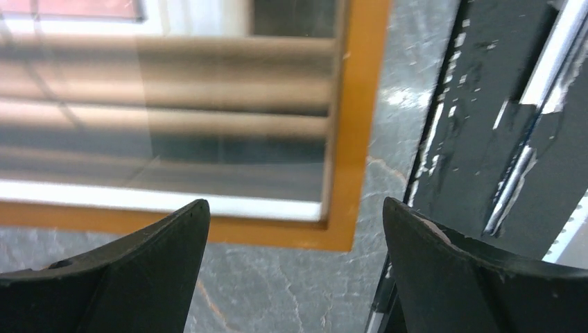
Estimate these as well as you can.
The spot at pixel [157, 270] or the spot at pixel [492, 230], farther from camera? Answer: the spot at pixel [492, 230]
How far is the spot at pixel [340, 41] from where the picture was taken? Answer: 6.4 inches
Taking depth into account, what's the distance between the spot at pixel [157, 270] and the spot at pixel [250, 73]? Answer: 4.7 inches
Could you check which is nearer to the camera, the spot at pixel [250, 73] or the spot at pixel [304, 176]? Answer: the spot at pixel [250, 73]
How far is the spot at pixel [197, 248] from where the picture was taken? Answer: 5.2 inches
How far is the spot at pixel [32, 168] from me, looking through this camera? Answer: 8.6 inches
